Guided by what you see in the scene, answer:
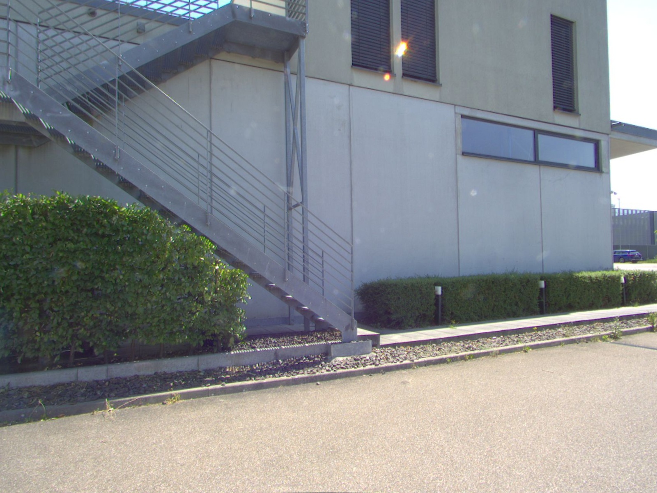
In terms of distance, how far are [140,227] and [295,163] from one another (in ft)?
11.7

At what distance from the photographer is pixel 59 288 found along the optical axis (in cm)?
430

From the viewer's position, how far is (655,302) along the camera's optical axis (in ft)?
35.9

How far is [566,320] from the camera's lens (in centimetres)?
835

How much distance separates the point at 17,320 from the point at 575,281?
10.4m

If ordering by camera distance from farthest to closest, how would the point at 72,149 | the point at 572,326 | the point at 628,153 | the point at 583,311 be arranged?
the point at 628,153 → the point at 583,311 → the point at 572,326 → the point at 72,149

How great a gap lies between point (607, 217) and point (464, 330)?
7.82 m

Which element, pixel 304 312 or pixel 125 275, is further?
pixel 304 312

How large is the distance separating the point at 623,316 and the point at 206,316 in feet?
28.4

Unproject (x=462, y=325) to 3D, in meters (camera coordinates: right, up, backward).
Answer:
(2.66, -1.51, -8.03)

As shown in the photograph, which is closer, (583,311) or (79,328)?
(79,328)

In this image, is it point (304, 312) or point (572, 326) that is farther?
point (572, 326)

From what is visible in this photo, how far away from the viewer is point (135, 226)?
4675 mm

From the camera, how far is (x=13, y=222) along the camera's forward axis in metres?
4.14

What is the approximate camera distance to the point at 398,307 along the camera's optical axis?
290 inches

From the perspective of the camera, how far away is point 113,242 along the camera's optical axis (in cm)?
450

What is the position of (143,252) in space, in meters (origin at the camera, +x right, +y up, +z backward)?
(-2.15, -0.06, -4.66)

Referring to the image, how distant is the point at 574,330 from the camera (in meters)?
7.34

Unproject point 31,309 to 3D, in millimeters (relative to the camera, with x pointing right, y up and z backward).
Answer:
(-3126, -642, -4193)

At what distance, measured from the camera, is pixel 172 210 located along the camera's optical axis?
4871 millimetres

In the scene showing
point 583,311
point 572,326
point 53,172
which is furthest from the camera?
point 583,311

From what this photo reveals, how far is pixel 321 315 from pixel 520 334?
156 inches

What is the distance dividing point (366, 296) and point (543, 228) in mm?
5988
